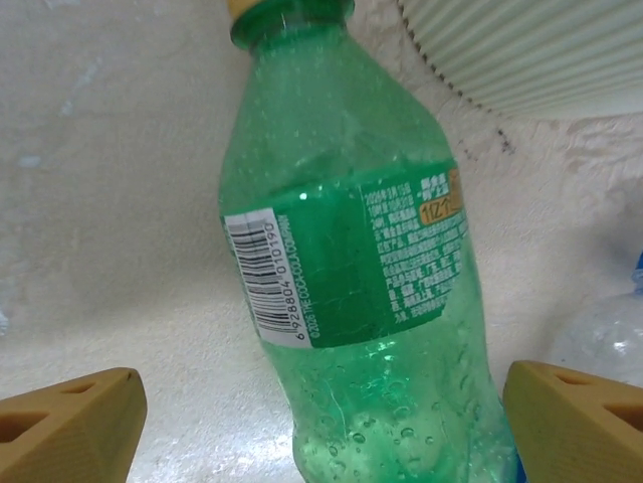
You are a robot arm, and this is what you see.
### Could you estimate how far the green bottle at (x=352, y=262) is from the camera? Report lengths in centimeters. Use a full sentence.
The camera sees the green bottle at (x=352, y=262) at a depth of 7.8 cm.

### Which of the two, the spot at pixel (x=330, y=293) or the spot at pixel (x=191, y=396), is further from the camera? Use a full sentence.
Between the spot at pixel (x=330, y=293) and the spot at pixel (x=191, y=396), the more distant from the lens is the spot at pixel (x=191, y=396).

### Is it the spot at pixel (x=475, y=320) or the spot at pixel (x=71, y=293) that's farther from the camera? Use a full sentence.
Of the spot at pixel (x=475, y=320) and the spot at pixel (x=71, y=293), the one sitting further away is the spot at pixel (x=71, y=293).

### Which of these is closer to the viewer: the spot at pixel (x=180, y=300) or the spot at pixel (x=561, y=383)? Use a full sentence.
Measured from the camera, the closer of the spot at pixel (x=180, y=300) and the spot at pixel (x=561, y=383) is the spot at pixel (x=561, y=383).

